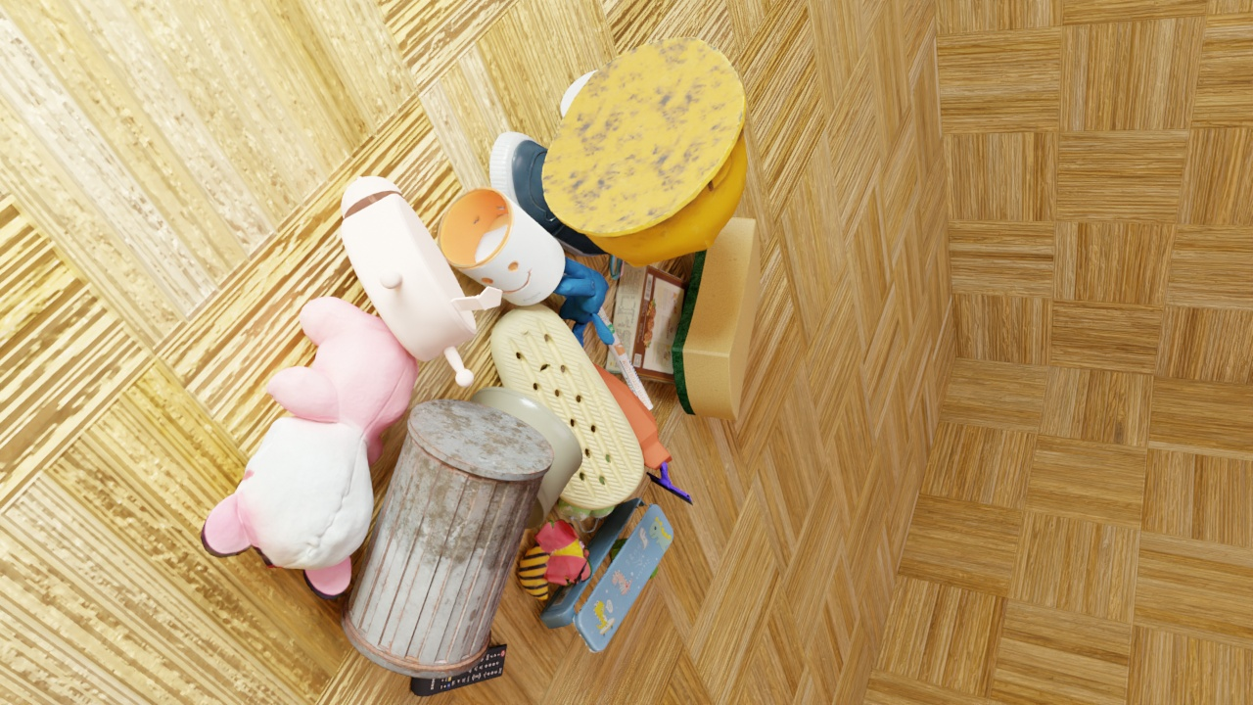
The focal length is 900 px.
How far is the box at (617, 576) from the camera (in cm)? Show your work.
Opposite edges: (658, 506), (577, 630)
Physical size parallel to the image plane ≈ 18.4 cm
Size in the image = √((658 − 577)² + (630 − 506)²) = 148 px
Distance from the camera = focal length × physical size / size in the image = 900 × 18.4 / 148 = 111.9 cm
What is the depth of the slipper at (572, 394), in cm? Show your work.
Opposite edges: (516, 307), (617, 504)
Physical size parallel to the image plane ≈ 24.5 cm
Size in the image = √((617 − 516)² + (504 − 307)²) = 221 px
Distance from the camera = focal length × physical size / size in the image = 900 × 24.5 / 221 = 99.8 cm
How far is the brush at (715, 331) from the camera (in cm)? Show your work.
Opposite edges: (734, 217), (698, 415)
Physical size parallel to the image plane ≈ 28.5 cm
Size in the image = √((734 − 698)² + (415 − 217)²) = 201 px
Distance from the camera = focal length × physical size / size in the image = 900 × 28.5 / 201 = 127.6 cm
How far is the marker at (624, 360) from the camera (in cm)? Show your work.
Opposite edges: (598, 311), (648, 411)
Physical size parallel to the image plane ≈ 13.7 cm
Size in the image = √((648 − 598)² + (411 − 311)²) = 112 px
Distance from the camera = focal length × physical size / size in the image = 900 × 13.7 / 112 = 110.1 cm
